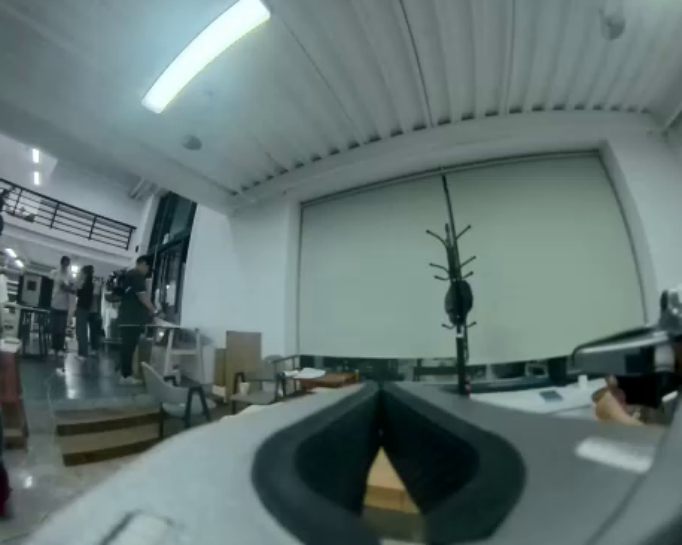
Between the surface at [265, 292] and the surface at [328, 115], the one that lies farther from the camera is the surface at [265, 292].
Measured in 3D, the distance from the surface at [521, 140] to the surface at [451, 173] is 0.7 m.
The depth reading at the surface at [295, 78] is 1.4 m.
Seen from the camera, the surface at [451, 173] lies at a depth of 1.9 m.
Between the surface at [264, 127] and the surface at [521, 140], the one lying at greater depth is the surface at [264, 127].
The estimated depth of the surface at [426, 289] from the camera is 1.9 m.
